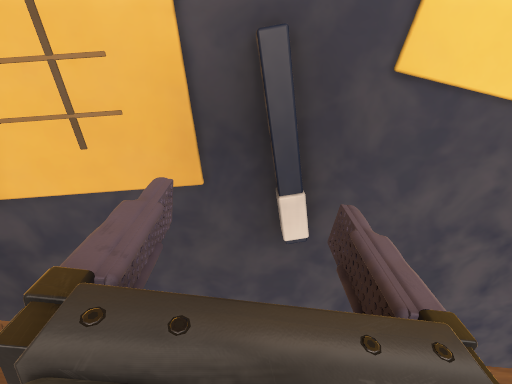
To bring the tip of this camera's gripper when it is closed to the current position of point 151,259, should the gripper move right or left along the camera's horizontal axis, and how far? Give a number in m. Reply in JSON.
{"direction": "left", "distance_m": 0.047}

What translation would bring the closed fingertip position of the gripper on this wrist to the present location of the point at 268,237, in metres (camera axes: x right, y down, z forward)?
(0.011, 0.027, 0.073)

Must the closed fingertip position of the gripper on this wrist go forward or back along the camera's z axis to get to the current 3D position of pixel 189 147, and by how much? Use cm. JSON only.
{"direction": "forward", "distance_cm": 3.1}

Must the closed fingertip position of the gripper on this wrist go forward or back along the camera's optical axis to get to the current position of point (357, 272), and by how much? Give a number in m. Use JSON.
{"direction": "back", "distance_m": 0.032}

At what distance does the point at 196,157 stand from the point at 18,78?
11.6cm

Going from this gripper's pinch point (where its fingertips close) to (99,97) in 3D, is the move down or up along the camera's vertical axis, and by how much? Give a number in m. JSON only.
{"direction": "up", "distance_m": 0.073}

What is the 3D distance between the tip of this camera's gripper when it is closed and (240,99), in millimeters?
78

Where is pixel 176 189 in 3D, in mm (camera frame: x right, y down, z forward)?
(-62, -2, 202)

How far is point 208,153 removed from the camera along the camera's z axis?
19.1 centimetres

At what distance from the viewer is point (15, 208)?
20.4 cm

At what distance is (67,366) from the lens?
4.5cm

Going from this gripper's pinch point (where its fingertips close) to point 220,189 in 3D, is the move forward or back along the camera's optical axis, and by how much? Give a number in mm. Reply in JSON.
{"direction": "forward", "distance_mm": 51}

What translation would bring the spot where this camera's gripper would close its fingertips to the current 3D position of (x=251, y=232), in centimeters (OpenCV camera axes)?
(-0.3, 2.3, 7.0)

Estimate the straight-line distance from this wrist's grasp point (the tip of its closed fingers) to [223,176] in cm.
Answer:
5.7

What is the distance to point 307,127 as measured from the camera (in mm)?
185

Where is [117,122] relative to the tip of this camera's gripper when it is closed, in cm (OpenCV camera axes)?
(-9.2, -5.9, 2.1)

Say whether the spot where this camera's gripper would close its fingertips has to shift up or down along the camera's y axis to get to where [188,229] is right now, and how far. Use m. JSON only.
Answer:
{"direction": "down", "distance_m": 0.019}

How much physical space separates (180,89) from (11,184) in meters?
0.146

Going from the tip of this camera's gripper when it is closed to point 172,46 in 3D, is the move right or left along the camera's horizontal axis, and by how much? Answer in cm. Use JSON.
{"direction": "left", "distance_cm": 5.0}

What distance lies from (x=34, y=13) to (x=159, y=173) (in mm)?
111
